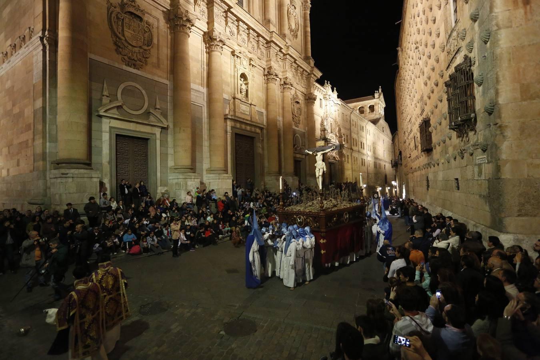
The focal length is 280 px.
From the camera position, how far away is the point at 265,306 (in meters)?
6.18

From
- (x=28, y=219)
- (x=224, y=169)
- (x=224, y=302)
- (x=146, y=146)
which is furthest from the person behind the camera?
(x=224, y=169)

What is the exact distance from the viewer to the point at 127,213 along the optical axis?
12195 mm

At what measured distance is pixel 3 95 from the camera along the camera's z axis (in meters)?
15.7

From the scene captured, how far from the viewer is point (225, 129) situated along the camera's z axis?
66.1 feet

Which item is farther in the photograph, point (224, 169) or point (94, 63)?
point (224, 169)

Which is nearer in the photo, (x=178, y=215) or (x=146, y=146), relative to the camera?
(x=178, y=215)

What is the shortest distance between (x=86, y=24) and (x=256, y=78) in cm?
1290

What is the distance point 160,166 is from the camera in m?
16.0

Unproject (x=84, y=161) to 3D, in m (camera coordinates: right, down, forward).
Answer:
(-8.05, -0.82, 12.13)

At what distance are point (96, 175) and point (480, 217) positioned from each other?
47.0 feet

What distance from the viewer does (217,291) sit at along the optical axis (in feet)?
23.5

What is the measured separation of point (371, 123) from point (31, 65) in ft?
179

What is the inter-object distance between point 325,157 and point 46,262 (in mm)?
29075

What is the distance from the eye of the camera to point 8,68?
594 inches

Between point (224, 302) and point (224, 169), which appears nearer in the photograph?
point (224, 302)

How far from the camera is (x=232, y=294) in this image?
6.93 meters

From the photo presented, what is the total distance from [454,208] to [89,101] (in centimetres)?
1626

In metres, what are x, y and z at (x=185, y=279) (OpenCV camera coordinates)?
(-2.44, 2.87, 8.11)

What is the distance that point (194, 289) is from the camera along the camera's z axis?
7.25 m

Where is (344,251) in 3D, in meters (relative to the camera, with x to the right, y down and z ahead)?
(2.47, 2.37, 9.29)

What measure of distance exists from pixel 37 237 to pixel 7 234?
195 cm

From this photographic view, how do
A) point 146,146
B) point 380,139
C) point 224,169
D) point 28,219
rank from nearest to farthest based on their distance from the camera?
point 28,219
point 146,146
point 224,169
point 380,139
